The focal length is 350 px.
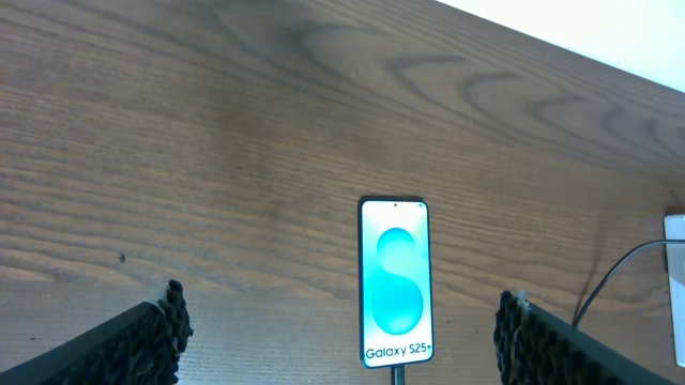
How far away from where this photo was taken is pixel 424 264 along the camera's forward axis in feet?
1.14

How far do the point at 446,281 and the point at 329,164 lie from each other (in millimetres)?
173

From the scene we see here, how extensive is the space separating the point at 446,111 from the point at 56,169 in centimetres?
37.0

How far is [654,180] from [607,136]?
106mm

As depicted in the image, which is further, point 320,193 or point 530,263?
point 530,263

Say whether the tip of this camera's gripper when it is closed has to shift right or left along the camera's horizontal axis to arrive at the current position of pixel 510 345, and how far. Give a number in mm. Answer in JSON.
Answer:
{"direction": "right", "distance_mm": 41}

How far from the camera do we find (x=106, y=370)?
6.5cm

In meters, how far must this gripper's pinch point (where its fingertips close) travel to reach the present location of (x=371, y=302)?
0.24

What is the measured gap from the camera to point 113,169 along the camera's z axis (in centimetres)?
27.8

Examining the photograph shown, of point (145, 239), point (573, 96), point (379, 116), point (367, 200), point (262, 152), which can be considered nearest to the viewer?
point (145, 239)

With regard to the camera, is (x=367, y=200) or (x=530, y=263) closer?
(x=367, y=200)

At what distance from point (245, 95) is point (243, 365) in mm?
237

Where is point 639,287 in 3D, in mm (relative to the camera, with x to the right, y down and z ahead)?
(393, 126, 459)

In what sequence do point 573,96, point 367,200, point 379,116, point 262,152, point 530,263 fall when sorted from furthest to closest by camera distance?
point 573,96, point 530,263, point 379,116, point 367,200, point 262,152

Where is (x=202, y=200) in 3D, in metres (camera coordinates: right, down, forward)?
(-0.122, 0.007, 0.297)

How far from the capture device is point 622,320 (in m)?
0.44

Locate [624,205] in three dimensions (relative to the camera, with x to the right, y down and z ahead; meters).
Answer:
(0.384, 0.018, 0.473)

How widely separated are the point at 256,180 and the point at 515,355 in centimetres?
26.6

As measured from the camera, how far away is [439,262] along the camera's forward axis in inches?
14.31

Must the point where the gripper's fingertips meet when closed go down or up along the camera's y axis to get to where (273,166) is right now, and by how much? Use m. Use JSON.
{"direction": "up", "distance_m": 0.058}

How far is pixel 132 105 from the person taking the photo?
11.37 inches

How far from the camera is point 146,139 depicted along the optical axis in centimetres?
28.9

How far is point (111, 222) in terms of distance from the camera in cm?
27.2

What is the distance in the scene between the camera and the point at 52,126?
0.27 m

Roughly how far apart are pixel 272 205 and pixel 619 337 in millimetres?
460

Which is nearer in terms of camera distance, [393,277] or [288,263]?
[288,263]

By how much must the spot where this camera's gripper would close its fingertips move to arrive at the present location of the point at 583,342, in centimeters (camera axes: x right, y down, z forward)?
(4.8, -0.4, -2.7)
